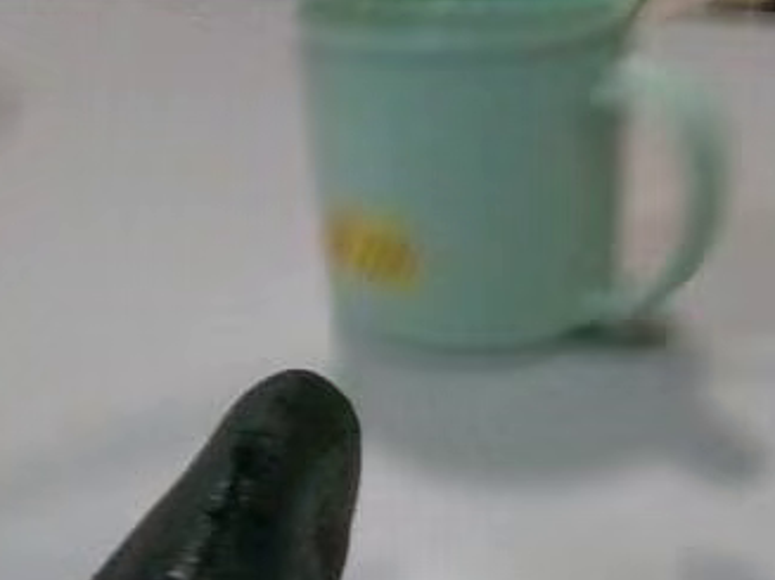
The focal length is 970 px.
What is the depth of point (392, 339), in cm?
23.6
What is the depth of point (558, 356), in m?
0.235
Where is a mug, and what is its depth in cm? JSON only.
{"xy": [475, 84], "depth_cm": 19.8}
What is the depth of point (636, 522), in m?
0.185
